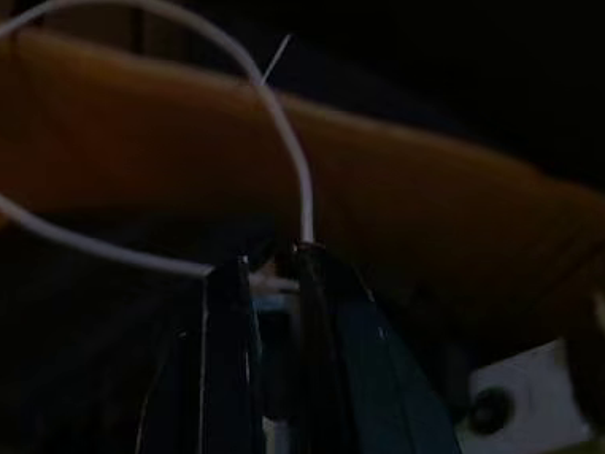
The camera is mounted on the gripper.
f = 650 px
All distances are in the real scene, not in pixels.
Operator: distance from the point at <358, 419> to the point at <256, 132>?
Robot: 239 millimetres
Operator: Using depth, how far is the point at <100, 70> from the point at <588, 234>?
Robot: 239 millimetres
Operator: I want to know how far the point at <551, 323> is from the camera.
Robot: 346 millimetres
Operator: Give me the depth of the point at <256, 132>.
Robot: 304 millimetres
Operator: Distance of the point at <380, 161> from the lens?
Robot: 306 millimetres
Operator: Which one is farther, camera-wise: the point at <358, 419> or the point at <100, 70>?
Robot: The point at <100, 70>
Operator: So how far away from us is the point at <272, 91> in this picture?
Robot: 304 millimetres
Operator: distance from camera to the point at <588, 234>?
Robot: 313 millimetres
